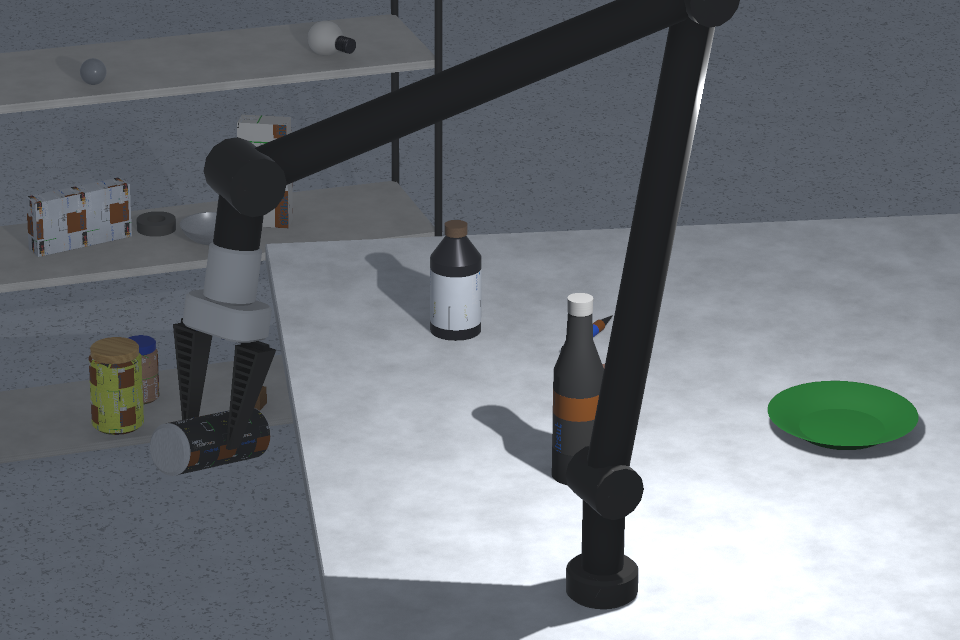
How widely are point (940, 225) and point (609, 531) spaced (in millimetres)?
1221

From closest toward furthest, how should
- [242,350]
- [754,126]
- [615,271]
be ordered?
1. [242,350]
2. [615,271]
3. [754,126]

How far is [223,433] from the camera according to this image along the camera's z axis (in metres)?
3.193

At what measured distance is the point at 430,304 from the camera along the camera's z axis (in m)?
4.153

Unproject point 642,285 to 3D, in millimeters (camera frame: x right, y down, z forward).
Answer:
(173, -37, 3371)

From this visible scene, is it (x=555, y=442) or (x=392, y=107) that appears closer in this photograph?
(x=392, y=107)

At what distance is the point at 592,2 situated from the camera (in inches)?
294.61

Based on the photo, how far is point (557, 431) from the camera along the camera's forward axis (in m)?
3.750

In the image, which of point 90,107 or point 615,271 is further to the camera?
point 90,107

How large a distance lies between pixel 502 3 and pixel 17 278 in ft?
8.337

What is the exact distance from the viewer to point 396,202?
5.470 meters

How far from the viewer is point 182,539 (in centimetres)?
502.2

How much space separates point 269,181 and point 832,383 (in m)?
1.092

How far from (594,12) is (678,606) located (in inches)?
27.11

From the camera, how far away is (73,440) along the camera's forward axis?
530.9 cm

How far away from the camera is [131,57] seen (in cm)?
522.6

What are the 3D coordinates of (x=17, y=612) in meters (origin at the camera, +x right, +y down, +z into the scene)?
(-0.700, 0.443, 4.805)
